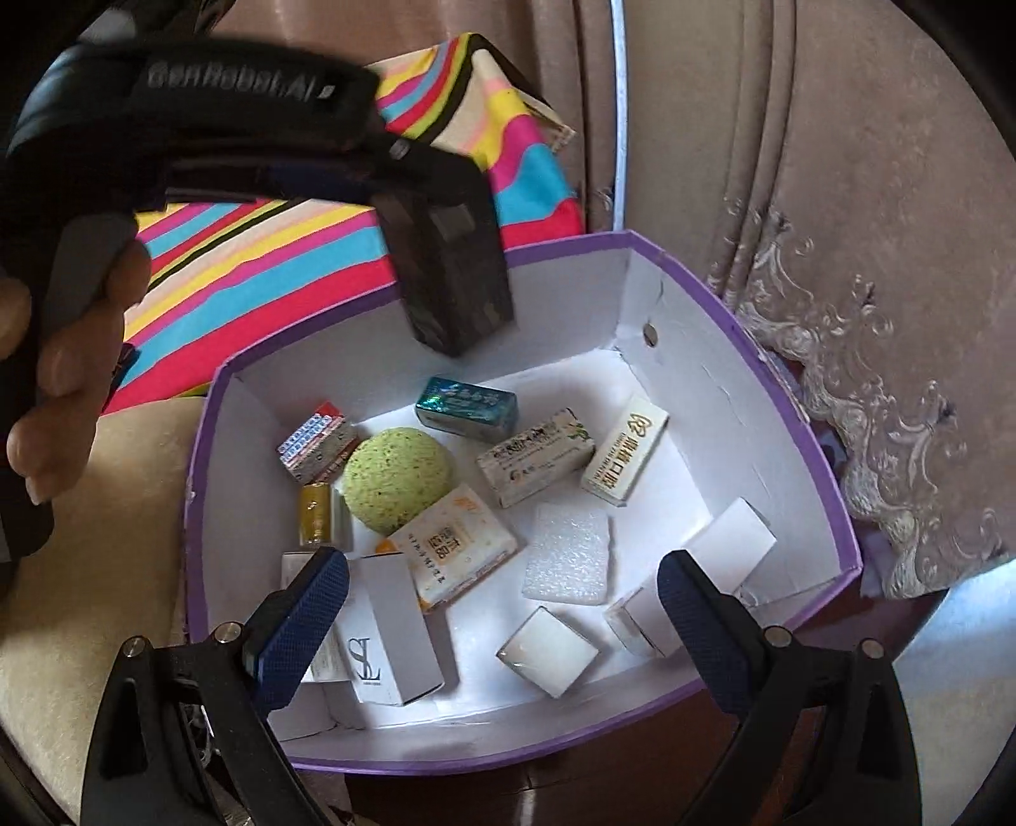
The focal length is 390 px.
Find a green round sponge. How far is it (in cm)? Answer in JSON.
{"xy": [397, 474], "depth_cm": 25.8}
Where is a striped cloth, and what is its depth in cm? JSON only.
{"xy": [234, 270], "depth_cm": 29.6}
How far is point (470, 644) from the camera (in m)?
0.209
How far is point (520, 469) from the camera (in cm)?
24.1
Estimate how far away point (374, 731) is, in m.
0.184
